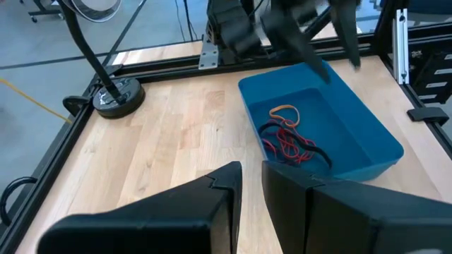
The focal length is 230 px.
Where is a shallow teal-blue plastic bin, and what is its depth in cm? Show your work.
Location: (340, 123)
Opposite edges: (267, 72), (364, 180)
Apparent span = √((364 − 267)² + (180 − 72)²) = 145 px
Actual span ≈ 26.0 cm
Depth = focal length × actual span ÷ apparent span = 230 × 26.0 ÷ 145 = 41.2 cm
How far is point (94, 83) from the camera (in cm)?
61.8
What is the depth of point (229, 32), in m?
0.240
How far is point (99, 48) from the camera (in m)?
2.547
